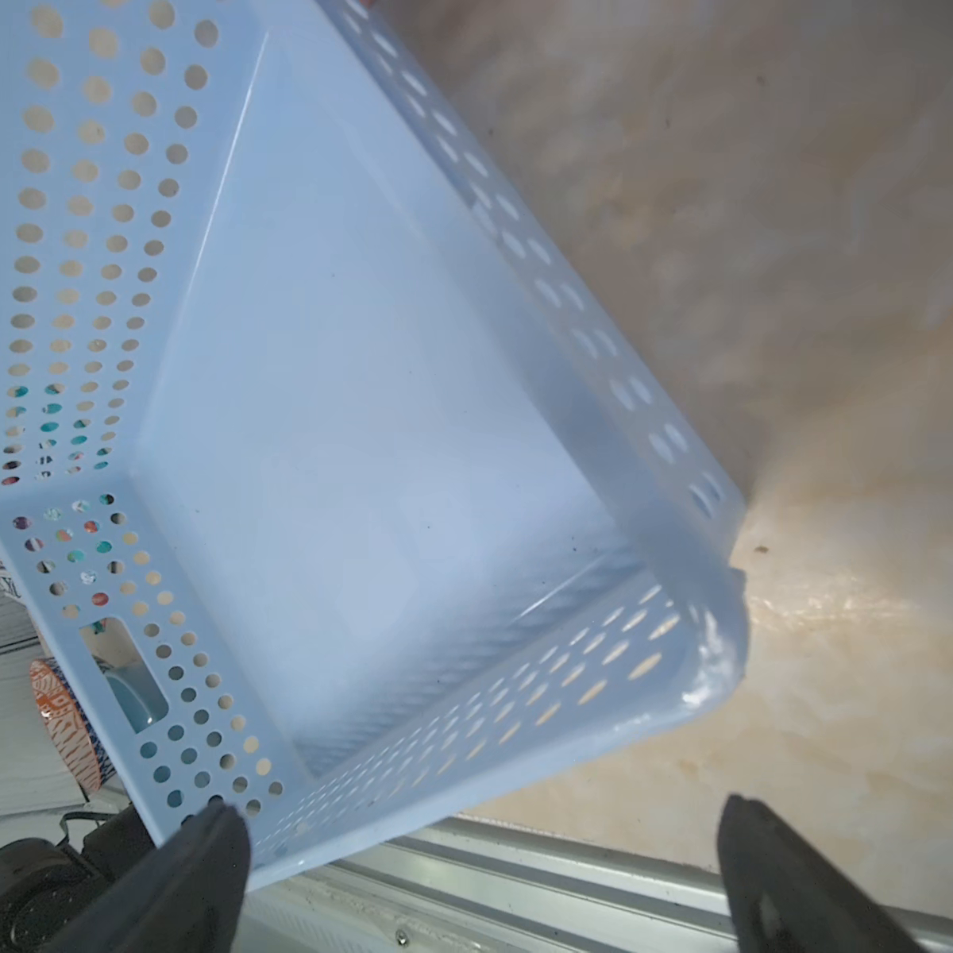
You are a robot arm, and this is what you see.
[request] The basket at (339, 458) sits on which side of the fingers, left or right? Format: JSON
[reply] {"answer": "left"}
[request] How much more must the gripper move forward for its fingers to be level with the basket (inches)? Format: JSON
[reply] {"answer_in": 6.5}
